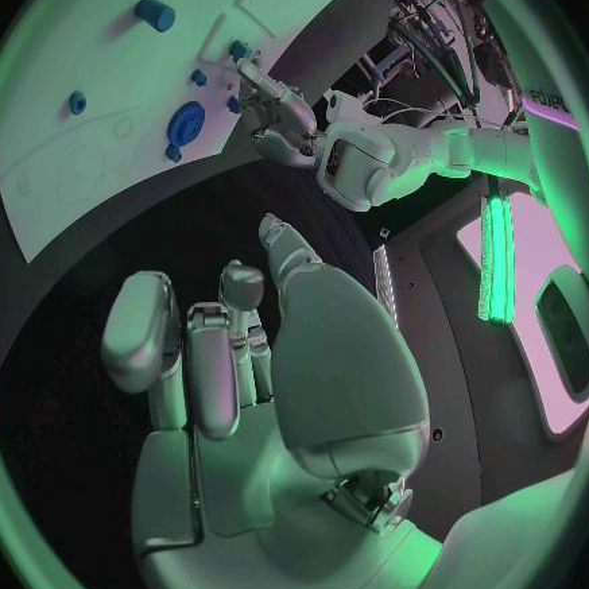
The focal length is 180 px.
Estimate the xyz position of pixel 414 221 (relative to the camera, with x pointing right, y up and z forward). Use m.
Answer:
(1.946, 0.938, 2.509)

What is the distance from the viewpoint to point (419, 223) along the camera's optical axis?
2427 millimetres

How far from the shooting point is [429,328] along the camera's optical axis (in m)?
1.458

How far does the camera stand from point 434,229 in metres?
2.089

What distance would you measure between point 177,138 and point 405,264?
2.587m

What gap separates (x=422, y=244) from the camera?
212.6cm

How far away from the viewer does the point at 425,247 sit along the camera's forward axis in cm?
205.7

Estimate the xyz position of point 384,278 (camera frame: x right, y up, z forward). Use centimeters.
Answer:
(124.9, 17.9, 235.1)

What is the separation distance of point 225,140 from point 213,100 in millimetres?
134

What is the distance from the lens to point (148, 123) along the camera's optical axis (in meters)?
0.137

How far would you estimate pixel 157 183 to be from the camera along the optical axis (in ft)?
0.802

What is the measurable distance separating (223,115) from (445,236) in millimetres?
2684

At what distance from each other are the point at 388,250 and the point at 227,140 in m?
2.817

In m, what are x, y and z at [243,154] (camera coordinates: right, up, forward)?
(-0.149, 0.334, 0.468)

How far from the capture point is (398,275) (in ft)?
7.117

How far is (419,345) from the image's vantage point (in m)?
1.442

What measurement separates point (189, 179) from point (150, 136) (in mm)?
190

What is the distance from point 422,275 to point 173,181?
7.717 feet
